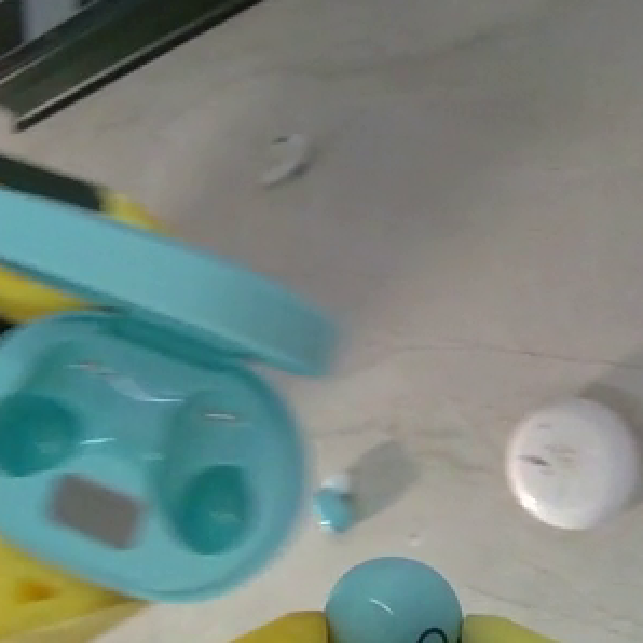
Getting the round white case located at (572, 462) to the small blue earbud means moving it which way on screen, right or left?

Left.

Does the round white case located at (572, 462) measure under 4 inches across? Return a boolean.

True

